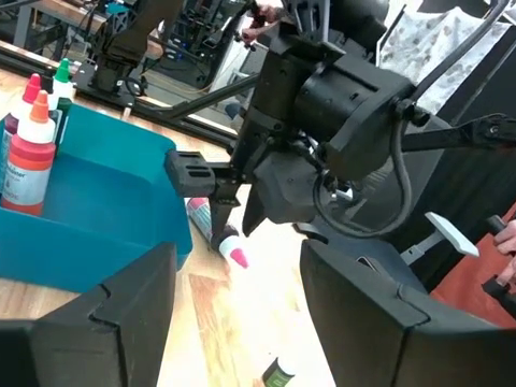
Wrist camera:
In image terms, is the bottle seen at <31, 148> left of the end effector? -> yes
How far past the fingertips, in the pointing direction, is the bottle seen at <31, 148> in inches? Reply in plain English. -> About 7.3 inches along the axis.
